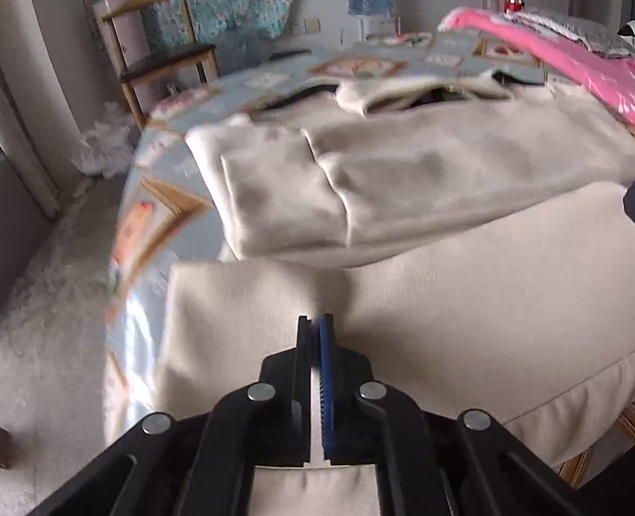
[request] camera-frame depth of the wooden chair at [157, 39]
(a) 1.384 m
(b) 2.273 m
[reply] a
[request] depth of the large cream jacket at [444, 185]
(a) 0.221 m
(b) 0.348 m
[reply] a
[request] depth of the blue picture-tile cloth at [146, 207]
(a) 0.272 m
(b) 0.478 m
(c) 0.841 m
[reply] a
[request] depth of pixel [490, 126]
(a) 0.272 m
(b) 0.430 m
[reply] a
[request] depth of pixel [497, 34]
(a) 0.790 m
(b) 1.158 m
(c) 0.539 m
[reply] c
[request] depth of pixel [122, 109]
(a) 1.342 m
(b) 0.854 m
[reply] a
